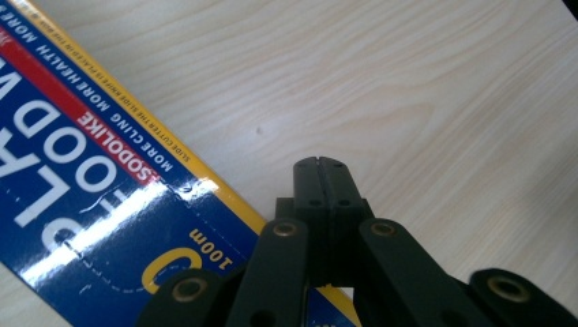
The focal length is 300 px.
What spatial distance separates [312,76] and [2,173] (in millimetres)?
148

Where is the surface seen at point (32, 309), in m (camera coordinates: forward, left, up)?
(0.113, 0.099, -0.056)

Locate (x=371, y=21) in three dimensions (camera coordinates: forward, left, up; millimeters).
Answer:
(189, -53, 91)

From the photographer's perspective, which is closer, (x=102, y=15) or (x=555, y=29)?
(x=102, y=15)

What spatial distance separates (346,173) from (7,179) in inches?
5.32

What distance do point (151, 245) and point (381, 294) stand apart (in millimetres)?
102

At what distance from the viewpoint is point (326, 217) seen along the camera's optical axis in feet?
0.278

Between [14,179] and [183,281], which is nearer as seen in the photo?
[183,281]

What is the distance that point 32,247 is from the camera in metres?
0.116

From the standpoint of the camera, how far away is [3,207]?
0.381 ft

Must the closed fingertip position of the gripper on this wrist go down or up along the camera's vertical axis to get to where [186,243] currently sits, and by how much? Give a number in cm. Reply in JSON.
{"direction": "down", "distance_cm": 2.8}

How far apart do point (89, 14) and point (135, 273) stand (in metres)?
0.125

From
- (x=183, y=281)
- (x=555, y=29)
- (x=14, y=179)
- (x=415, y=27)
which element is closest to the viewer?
(x=183, y=281)

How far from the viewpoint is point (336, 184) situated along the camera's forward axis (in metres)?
0.096

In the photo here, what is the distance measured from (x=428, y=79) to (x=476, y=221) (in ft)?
0.303

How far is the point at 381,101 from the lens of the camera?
0.177 m

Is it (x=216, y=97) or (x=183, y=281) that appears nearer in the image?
(x=183, y=281)

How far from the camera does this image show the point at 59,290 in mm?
115

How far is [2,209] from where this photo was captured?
0.380ft

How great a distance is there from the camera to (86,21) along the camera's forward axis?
0.142m

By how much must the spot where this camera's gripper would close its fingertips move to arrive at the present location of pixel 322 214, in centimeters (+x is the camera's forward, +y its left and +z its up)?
(-2.9, 0.0, -0.7)

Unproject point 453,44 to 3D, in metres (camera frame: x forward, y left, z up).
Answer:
(0.203, -0.113, 0.083)

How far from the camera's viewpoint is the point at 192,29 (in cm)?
15.6

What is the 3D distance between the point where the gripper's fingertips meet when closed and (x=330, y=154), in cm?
5.0

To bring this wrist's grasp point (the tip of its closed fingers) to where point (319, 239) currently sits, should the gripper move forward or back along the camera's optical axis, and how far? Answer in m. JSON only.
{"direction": "back", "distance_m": 0.029}

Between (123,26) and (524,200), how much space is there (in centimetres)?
25.4

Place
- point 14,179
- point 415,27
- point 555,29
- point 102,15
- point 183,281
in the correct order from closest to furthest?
point 183,281 < point 14,179 < point 102,15 < point 415,27 < point 555,29
